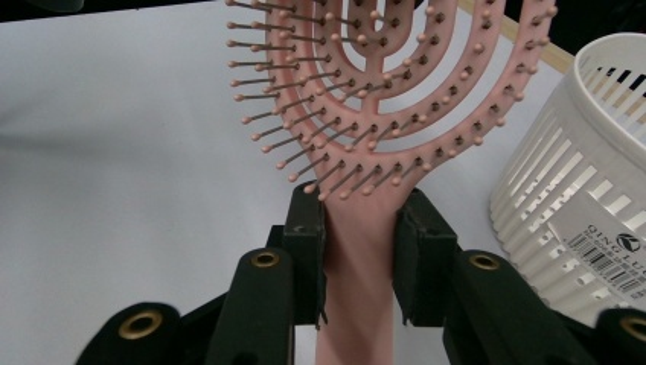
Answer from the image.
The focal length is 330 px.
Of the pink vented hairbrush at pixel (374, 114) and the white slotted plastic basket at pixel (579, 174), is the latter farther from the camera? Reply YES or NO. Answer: YES.
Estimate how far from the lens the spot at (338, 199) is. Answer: 0.085 m.
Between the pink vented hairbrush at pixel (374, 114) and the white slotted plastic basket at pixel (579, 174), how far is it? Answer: 0.119 m.
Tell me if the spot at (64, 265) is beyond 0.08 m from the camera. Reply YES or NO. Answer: YES.
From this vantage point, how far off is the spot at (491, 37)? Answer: 0.067 m.
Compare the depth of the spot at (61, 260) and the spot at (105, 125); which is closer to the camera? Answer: The spot at (61, 260).
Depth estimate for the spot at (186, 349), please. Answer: 0.058 m.
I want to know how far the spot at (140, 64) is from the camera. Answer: 0.299 m.
